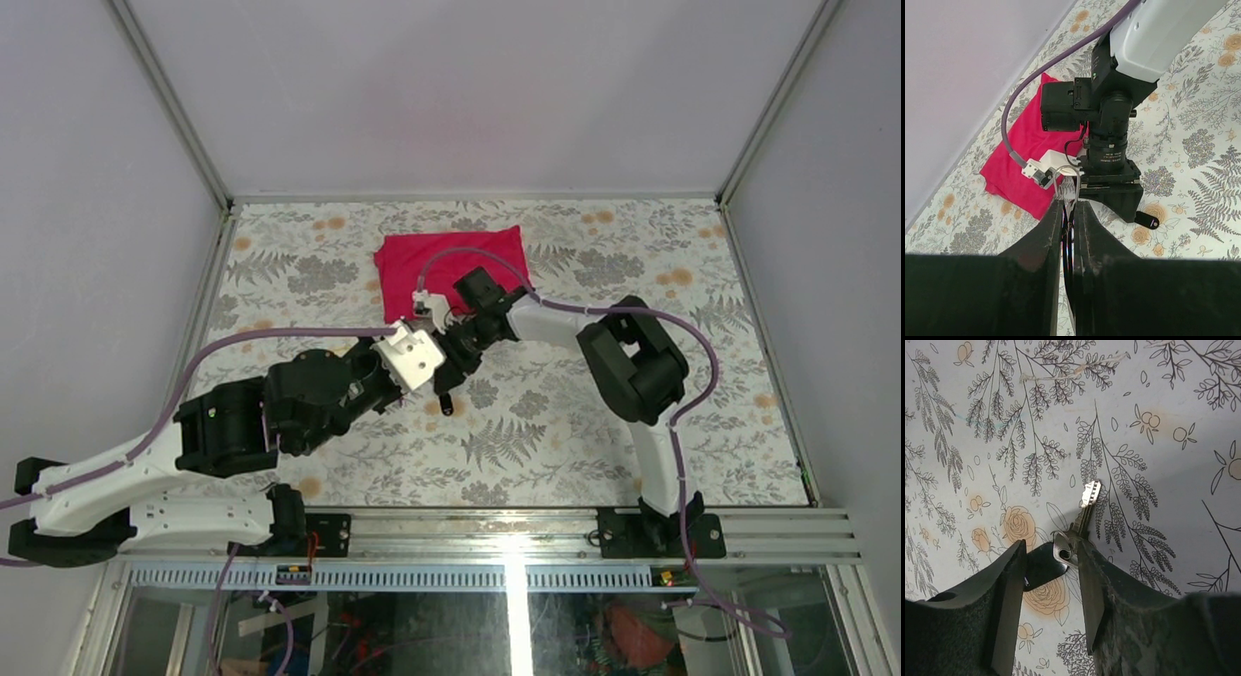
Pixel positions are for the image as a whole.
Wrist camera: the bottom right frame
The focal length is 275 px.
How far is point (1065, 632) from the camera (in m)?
0.174
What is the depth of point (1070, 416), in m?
0.145
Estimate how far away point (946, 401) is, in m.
0.193
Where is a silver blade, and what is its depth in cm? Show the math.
Position in the image: (1089, 499)
Edge pixels: (1078, 534), (1093, 481)
Span in pixels = sqrt((1093 - 1078)^2 + (534 - 481)^2) = 55 px
Physical span ≈ 3.1 cm
Depth = focal length * physical span / span in pixels = 275 * 3.1 / 55 = 15.5 cm
